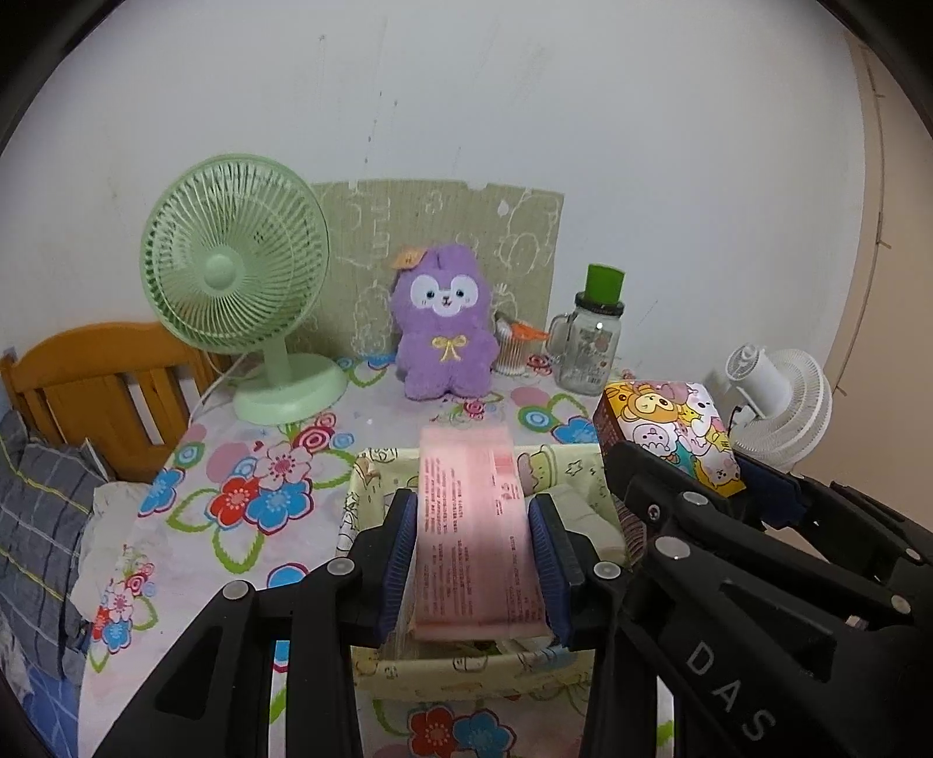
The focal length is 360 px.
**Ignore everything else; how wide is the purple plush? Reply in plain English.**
Probably around 0.120 meters.

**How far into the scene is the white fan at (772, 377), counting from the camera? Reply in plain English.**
The white fan at (772, 377) sits about 0.542 meters away.

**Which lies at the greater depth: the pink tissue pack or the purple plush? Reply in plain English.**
Farther: the purple plush

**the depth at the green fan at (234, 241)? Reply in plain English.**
I'd estimate 0.254 meters.

